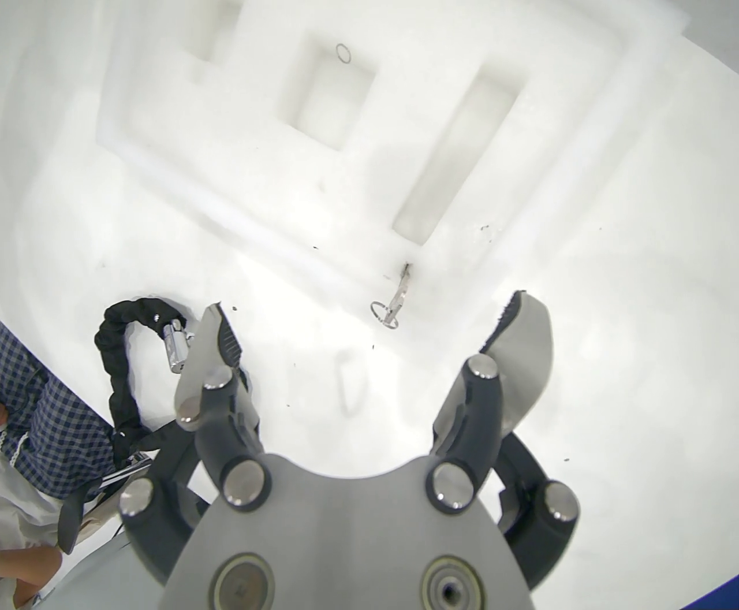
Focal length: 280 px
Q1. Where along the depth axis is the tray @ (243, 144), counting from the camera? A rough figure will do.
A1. 184 millimetres.

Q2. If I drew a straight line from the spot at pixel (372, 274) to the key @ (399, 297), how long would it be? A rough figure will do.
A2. approx 23 millimetres

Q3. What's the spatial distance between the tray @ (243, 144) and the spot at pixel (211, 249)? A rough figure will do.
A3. The distance is about 106 millimetres.

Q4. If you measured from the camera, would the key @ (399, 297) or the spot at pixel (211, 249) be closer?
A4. That's the key @ (399, 297).

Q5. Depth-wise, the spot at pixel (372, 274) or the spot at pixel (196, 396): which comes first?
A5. The spot at pixel (196, 396), it seems.

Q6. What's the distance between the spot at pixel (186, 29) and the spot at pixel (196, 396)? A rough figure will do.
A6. I get 239 millimetres.

